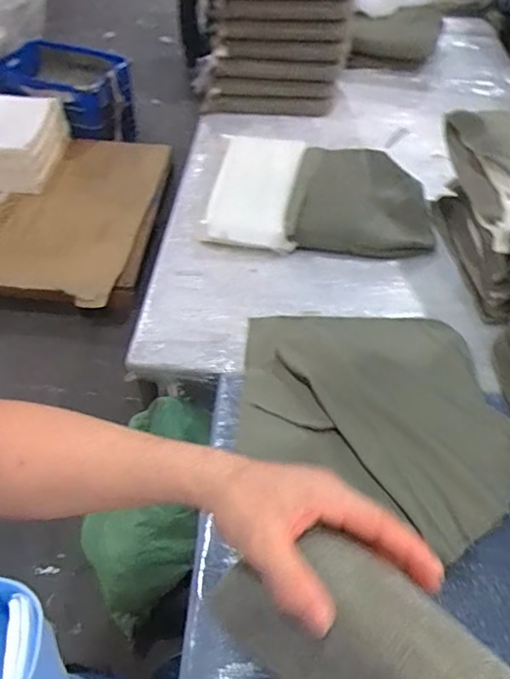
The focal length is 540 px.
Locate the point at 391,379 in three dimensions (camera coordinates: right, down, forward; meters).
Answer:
(0.274, 0.080, 1.085)

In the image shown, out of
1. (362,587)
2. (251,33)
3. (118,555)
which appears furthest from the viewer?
(251,33)

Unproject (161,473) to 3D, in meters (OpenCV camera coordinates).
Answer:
(-0.070, 0.100, 0.403)

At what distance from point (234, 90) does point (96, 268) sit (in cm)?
86.0

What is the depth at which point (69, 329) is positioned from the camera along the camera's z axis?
201.4 cm

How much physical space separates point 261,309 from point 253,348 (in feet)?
0.44

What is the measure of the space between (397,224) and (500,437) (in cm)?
65.0

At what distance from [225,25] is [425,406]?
1328 mm

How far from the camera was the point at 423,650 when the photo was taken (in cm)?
33.4

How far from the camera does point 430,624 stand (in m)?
0.34

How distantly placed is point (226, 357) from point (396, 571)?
0.79 m

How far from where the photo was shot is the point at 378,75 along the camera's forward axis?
201.8 cm

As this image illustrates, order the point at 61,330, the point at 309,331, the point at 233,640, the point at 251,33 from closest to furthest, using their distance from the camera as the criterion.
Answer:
the point at 233,640 < the point at 309,331 < the point at 251,33 < the point at 61,330

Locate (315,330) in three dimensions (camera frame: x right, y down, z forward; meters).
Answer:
(0.125, -0.020, 1.122)

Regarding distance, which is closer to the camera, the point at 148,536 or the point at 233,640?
the point at 233,640

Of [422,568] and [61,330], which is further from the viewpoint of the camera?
[61,330]

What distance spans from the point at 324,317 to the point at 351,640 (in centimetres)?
87.6

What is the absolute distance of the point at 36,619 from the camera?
0.27m

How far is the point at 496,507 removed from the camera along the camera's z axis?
2.957 feet

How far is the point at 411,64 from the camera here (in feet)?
6.86

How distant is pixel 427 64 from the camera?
2117 mm

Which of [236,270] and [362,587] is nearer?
[362,587]

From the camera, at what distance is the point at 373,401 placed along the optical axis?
105.1 centimetres
